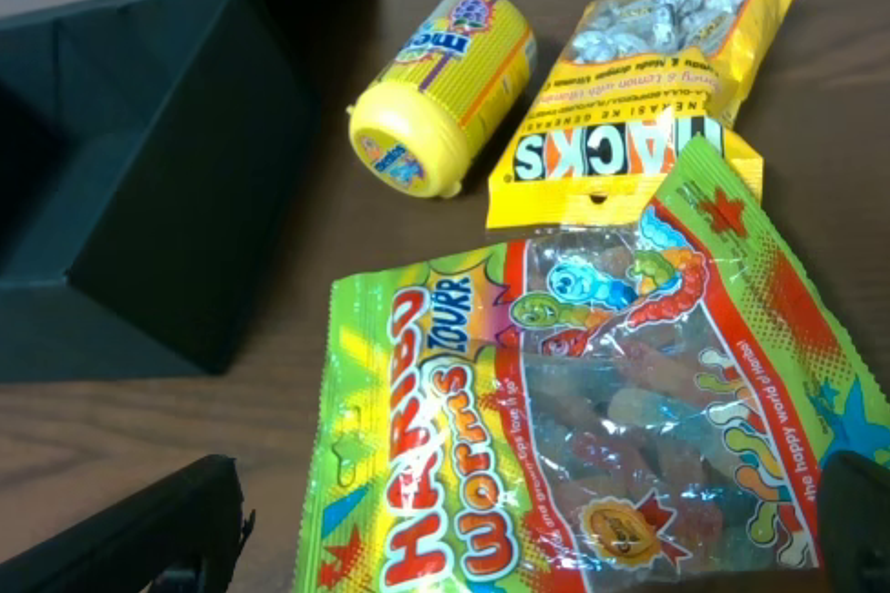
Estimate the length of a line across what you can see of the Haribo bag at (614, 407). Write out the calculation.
Physical span ≈ 18.4 cm
Endpoints: (302, 531), (834, 321)
Apparent span = √((834 − 302)² + (531 − 321)²) = 572 px
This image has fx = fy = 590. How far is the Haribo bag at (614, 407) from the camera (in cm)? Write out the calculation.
Depth = focal length × physical span ÷ apparent span = 590 × 18.4 ÷ 572 = 19.0 cm
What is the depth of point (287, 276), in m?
0.279
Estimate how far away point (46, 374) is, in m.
0.263
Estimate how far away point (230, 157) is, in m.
0.272
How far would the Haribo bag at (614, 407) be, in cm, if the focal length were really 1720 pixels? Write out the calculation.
Depth = focal length × physical span ÷ apparent span = 1720 × 18.4 ÷ 572 = 55.3 cm
